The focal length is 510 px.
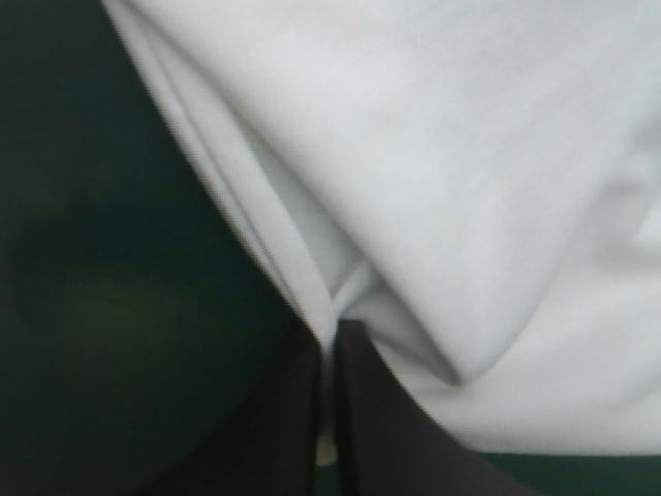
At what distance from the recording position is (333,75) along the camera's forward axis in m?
0.103

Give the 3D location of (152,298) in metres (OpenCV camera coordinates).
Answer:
(-0.038, 0.016, 0.112)

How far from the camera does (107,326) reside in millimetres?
113

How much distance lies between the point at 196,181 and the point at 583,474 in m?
0.133

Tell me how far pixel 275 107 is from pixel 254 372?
0.062 meters

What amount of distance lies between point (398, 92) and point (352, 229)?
3.1 cm

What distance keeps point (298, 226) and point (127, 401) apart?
57 millimetres

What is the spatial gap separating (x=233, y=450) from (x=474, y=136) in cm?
8.3

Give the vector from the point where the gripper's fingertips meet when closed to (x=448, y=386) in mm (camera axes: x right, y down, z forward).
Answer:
(29, 10, 9)

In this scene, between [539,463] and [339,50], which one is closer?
[339,50]

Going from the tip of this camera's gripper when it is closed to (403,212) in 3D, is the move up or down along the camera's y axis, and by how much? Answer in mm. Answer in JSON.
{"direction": "up", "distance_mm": 34}

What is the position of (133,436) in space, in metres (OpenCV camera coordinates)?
(-0.046, 0.051, 0.123)

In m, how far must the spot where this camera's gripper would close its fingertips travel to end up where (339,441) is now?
0.022

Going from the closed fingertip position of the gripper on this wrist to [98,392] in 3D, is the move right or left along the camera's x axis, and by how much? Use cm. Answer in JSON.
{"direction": "left", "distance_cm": 5.3}

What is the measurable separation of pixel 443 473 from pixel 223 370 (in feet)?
0.228

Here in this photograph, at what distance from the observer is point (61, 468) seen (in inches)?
4.83

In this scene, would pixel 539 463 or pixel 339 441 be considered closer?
pixel 339 441

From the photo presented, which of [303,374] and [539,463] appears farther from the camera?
[539,463]

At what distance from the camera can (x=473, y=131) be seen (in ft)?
0.380

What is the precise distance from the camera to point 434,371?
0.414 ft

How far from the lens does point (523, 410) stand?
0.132 metres

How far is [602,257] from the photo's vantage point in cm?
12.9

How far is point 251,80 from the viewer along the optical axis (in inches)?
3.88

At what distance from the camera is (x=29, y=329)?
0.110 m

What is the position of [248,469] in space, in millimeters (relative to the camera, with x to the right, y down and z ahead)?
(-10, 30, 63)
